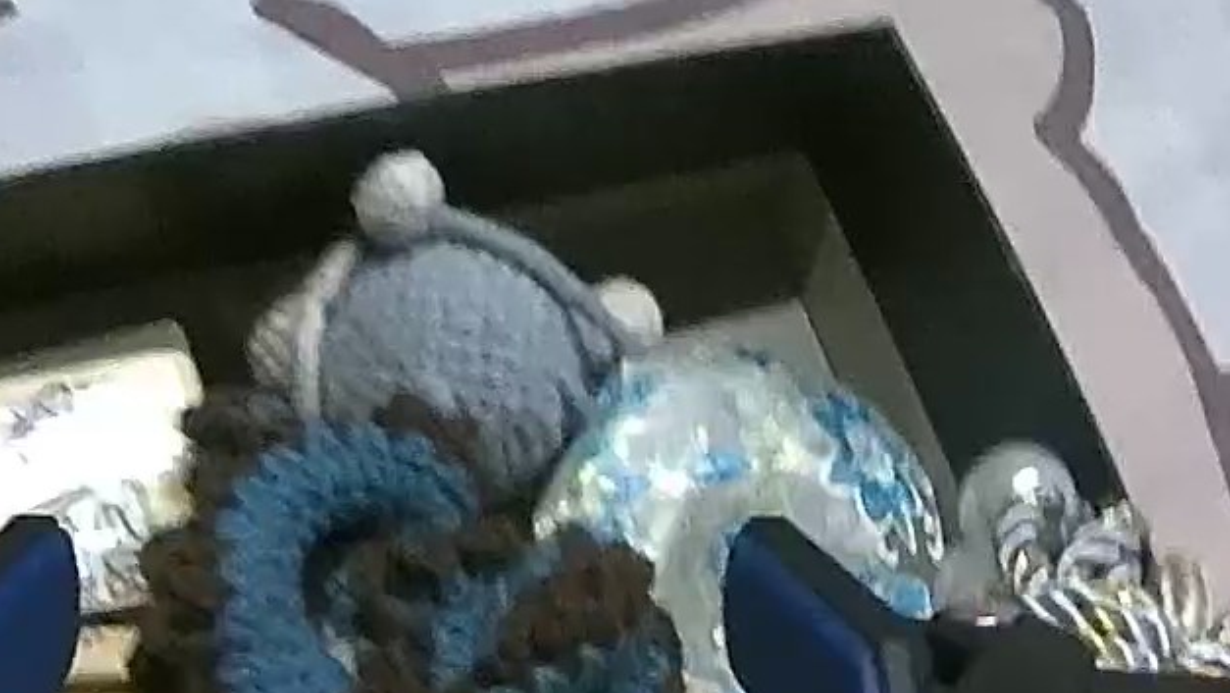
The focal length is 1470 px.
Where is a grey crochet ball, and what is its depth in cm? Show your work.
Pixel: (456, 336)
Edge pixels: (320, 259), (583, 420)
Apparent size = sqrt((583 - 320)^2 + (420 - 259)^2) = 308 px
Physical size ≈ 5.1 cm
Distance = focal length * physical size / apparent size = 1470 * 5.1 / 308 = 24.3 cm
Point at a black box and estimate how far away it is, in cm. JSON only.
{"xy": [14, 238], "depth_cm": 23.2}
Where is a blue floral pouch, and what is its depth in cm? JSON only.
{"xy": [769, 464], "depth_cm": 23.9}
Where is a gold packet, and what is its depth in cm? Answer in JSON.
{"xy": [44, 415], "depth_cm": 23.7}
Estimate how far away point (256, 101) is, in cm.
30.6
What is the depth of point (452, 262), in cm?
23.6
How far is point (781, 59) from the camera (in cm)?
26.0
